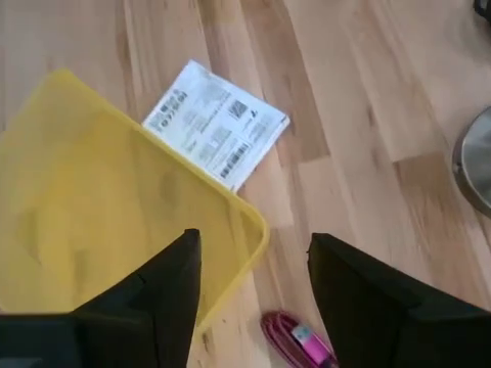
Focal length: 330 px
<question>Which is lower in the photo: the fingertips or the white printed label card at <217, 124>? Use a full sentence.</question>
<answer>The fingertips are lower in the photo.</answer>
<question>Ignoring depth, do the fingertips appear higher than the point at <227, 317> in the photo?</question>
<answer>Yes.</answer>
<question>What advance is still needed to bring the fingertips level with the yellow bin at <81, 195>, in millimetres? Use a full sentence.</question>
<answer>The forward offset of the yellow bin at <81, 195> from the gripper's fingertips along the gripper's pointing direction is 228 millimetres.</answer>
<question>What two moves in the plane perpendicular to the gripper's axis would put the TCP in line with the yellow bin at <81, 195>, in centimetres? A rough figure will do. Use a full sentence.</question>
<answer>To center the yellow bin at <81, 195> on the tool axis, the gripper moves 17 centimetres left and 8 centimetres down.</answer>
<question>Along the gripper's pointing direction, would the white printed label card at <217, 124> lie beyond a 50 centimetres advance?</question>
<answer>No.</answer>
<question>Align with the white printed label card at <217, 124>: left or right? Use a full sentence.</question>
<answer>For alignment with the white printed label card at <217, 124>, the direction of travel is left.</answer>
